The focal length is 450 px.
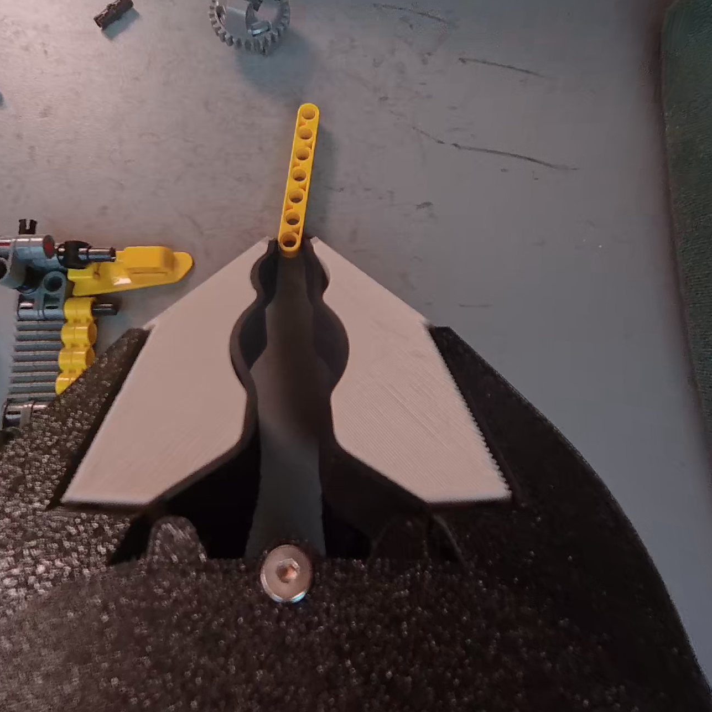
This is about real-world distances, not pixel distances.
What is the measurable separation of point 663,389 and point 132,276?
17.8 centimetres

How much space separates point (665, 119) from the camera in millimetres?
170

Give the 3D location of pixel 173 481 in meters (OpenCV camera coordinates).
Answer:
(-0.028, 0.018, 0.066)

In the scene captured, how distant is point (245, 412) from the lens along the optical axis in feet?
0.254

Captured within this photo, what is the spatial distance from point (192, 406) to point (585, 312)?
137mm

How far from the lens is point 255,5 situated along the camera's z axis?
0.456 ft

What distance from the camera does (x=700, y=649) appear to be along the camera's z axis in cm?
15.8

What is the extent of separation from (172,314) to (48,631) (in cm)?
6.2

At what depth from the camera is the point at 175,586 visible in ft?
0.173

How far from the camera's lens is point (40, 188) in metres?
0.138

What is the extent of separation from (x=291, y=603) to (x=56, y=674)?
0.080 feet

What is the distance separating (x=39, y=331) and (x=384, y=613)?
0.133 metres

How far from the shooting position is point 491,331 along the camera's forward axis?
0.157m

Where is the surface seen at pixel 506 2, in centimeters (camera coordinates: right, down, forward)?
(5.9, -14.3, 16.8)

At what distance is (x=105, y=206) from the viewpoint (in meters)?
0.141

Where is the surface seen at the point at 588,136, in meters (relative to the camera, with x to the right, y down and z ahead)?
(0.085, -0.083, 0.168)

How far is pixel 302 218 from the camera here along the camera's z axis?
142mm

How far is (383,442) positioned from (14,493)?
56mm
